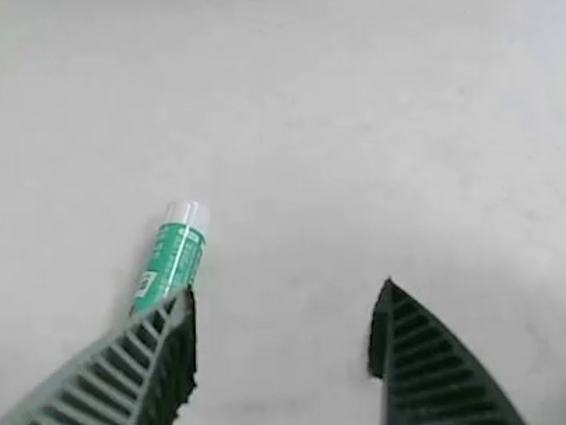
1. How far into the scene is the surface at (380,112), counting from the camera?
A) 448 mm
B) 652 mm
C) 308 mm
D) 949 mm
C) 308 mm
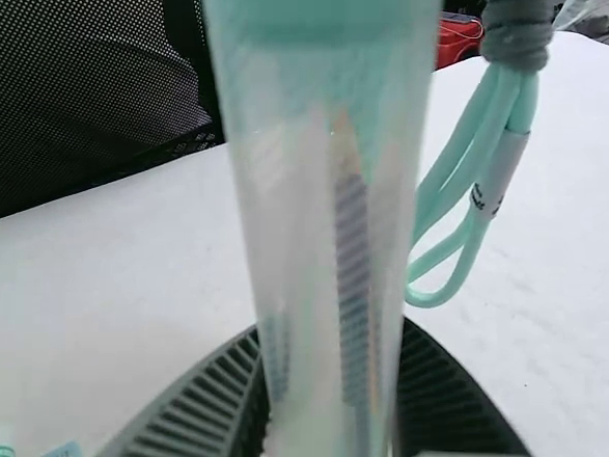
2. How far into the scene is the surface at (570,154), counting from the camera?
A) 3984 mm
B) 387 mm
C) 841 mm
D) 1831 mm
B) 387 mm
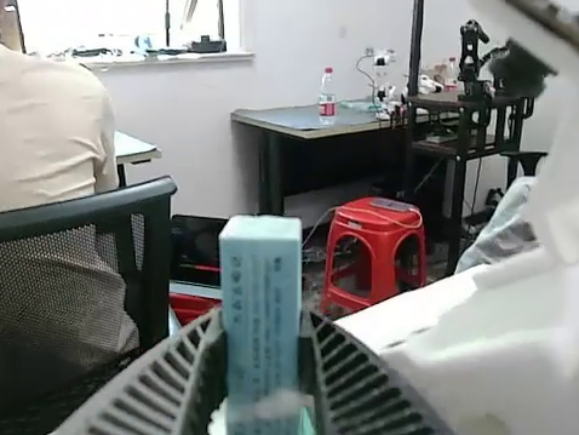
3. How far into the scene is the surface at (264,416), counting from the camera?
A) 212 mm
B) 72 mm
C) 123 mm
C) 123 mm
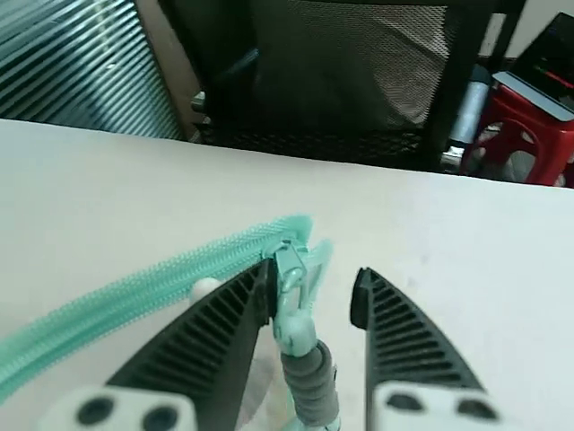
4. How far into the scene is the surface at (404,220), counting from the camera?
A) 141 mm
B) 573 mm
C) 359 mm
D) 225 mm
C) 359 mm
